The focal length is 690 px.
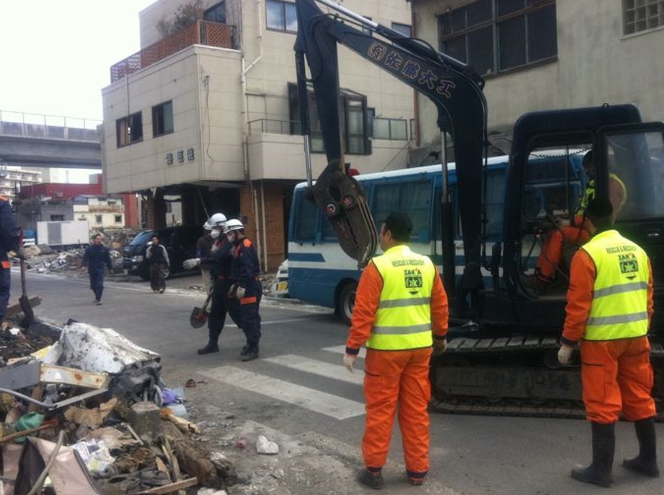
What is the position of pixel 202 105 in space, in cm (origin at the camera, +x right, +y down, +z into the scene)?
(-453, -497, 2421)

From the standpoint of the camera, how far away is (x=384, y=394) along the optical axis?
4.74 metres

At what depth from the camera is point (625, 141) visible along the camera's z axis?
610cm

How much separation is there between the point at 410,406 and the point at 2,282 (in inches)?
220

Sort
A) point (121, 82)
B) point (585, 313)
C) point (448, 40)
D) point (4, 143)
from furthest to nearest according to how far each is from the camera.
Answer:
1. point (4, 143)
2. point (121, 82)
3. point (448, 40)
4. point (585, 313)

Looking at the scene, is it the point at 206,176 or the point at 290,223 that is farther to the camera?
the point at 206,176

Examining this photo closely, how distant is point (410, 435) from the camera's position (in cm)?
483

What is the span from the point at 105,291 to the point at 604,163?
17.3m

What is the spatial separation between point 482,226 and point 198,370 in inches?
161

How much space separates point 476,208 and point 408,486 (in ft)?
9.86

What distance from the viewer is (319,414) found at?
670 centimetres

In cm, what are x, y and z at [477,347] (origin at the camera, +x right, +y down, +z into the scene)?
(135, 92, 636)

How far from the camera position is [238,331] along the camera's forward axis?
38.4 feet

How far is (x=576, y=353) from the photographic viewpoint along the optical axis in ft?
20.7

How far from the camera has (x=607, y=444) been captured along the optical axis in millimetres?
4599

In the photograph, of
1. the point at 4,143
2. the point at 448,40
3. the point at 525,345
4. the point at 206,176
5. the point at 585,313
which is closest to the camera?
the point at 585,313

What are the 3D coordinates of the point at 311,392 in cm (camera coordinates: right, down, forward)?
(-23, 157, 752)

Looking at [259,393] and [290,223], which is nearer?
[259,393]

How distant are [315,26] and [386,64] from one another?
0.97 m

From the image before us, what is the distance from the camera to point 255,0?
2503 centimetres

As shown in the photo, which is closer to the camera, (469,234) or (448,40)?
(469,234)

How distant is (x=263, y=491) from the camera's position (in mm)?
4912

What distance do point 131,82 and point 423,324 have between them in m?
26.1
